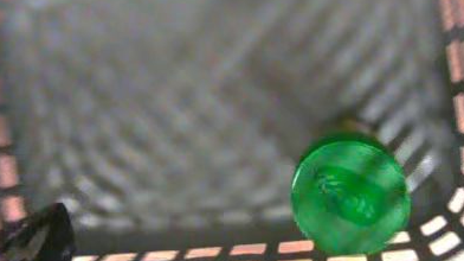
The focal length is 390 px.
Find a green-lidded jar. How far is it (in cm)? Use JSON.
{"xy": [349, 197], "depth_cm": 21.0}
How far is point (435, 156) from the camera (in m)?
0.28
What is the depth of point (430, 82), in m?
0.28
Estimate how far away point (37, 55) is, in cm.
33.3
